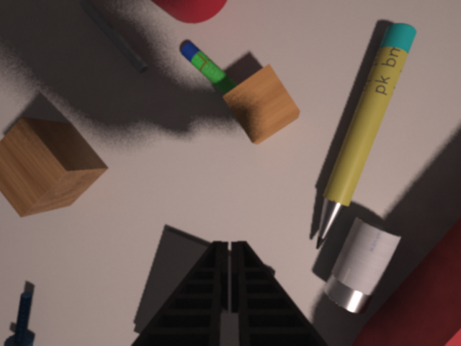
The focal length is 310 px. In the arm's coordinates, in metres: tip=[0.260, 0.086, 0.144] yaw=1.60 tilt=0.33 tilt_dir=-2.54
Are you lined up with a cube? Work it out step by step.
Cube: at (262, 105)
Spot straight below the gripper: (258, 206)
Error right in the picture ≈ 0.005 m
Error up in the picture ≈ 0.062 m
Picture right, in the arm's axes = (cos(yaw), sin(yaw)) = (cos(1.60), sin(1.60)) = (-0.029, 1.000)
Picture up, in the arm's axes = (-sin(yaw), cos(yaw)) = (-1.000, -0.029)
Move = error right × picture right + error up × picture up = 0.005 × (-0.029, 1.000) + 0.062 × (-1.000, -0.029) = (-0.062, 0.003) m
Target = tip + move = (0.260, 0.086) + (-0.062, 0.003) = (0.198, 0.089) m
Length of the move = √((-0.062)² + 0.003²) = 0.062 m
Lined up (within 0.02 m)? 0.062 ≥ 0.02, so no
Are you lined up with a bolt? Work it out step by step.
Bolt: at (21, 324)
Spot straight below the gripper: (258, 206)
Error right in the picture ≈ -0.177 m
Error up in the picture ≈ -0.093 m
Picture right, in the arm's axes = (cos(yaw), sin(yaw)) = (cos(1.60), sin(1.60)) = (-0.029, 1.000)
Picture up, in the arm's axes = (-sin(yaw), cos(yaw)) = (-1.000, -0.029)
Move = error right × picture right + error up × picture up = -0.177 × (-0.029, 1.000) + (-0.093) × (-1.000, -0.029) = (0.098, -0.174) m
Target = tip + move = (0.260, 0.086) + (0.098, -0.174) = (0.358, -0.088) m
Length of the move = √(0.098² + (-0.174)²) = 0.200 m
Lined up (within 0.02 m)? 0.200 ≥ 0.02, so no
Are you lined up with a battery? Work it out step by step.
Battery: at (361, 264)
Spot straight below the gripper: (258, 206)
Error right in the picture ≈ 0.060 m
Error up in the picture ≈ -0.027 m
Picture right, in the arm's axes = (cos(yaw), sin(yaw)) = (cos(1.60), sin(1.60)) = (-0.029, 1.000)
Picture up, in the arm's axes = (-sin(yaw), cos(yaw)) = (-1.000, -0.029)
Move = error right × picture right + error up × picture up = 0.060 × (-0.029, 1.000) + (-0.027) × (-1.000, -0.029) = (0.025, 0.061) m
Target = tip + move = (0.260, 0.086) + (0.025, 0.061) = (0.285, 0.147) m
Length of the move = √(0.025² + 0.061²) = 0.066 m
Lined up (within 0.02 m)? 0.066 ≥ 0.02, so no
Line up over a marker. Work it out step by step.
Marker: at (365, 124)
Spot straight below the gripper: (258, 206)
Error right in the picture ≈ 0.064 m
Error up in the picture ≈ 0.052 m
Picture right, in the arm's axes = (cos(yaw), sin(yaw)) = (cos(1.60), sin(1.60)) = (-0.029, 1.000)
Picture up, in the arm's axes = (-sin(yaw), cos(yaw)) = (-1.000, -0.029)
Move = error right × picture right + error up × picture up = 0.064 × (-0.029, 1.000) + 0.052 × (-1.000, -0.029) = (-0.054, 0.062) m
Target = tip + move = (0.260, 0.086) + (-0.054, 0.062) = (0.206, 0.148) m
Length of the move = √((-0.054)² + 0.062²) = 0.082 m
Lined up already (within 0.02 m)? 0.082 ≥ 0.02, so no
